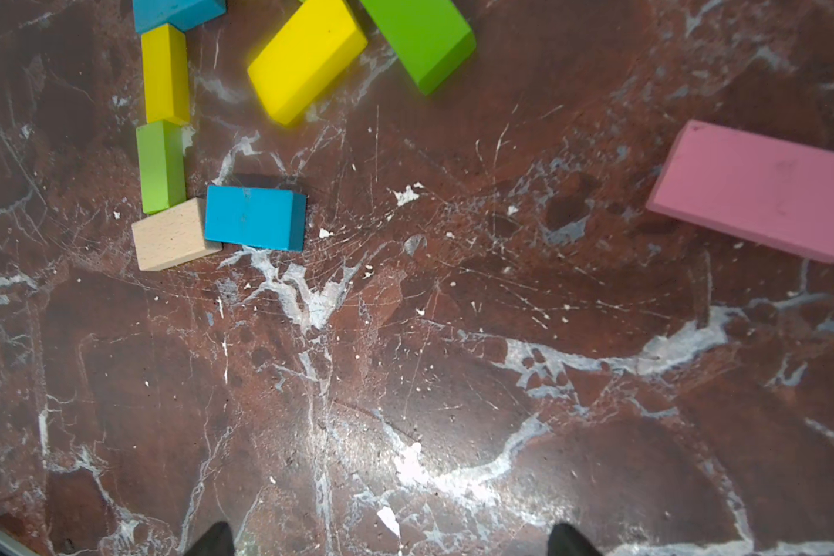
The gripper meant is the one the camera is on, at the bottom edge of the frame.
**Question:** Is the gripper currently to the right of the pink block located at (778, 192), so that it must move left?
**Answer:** No

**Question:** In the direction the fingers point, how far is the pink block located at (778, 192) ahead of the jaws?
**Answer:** Approx. 7.4cm.

